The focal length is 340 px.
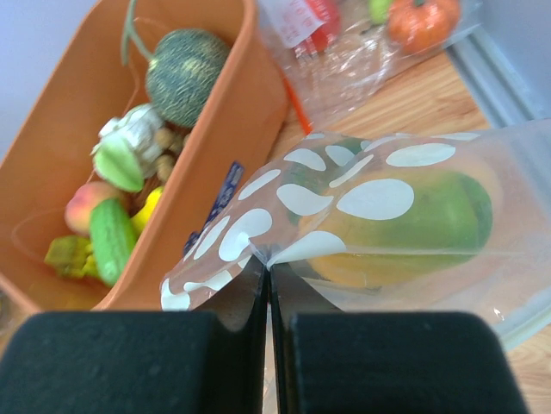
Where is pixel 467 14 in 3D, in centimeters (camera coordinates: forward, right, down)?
(37.1, 22.0, -21.5)

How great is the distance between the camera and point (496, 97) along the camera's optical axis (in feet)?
1.21

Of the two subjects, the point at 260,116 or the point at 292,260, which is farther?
the point at 260,116

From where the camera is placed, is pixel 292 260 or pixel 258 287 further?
pixel 292 260

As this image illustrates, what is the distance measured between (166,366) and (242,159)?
0.35 meters

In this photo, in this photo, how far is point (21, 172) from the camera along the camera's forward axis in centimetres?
41.6

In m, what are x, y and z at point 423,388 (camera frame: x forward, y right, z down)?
(0.030, 0.014, 0.017)

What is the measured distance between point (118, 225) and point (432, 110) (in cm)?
39.2

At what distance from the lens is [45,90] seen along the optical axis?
1.353 feet

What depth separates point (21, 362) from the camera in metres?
0.03

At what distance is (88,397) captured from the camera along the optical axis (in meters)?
0.03

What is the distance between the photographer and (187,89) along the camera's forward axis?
0.38 metres

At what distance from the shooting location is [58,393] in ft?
0.10

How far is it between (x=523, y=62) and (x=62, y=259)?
0.57m

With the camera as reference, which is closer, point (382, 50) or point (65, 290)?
point (65, 290)

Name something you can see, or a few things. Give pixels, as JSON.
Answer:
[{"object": "polka-dot zip-top bag", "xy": [344, 203]}, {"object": "yellow-green mango", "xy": [413, 224]}]

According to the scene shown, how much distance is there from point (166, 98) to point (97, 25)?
0.16 metres

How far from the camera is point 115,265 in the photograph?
0.37 metres
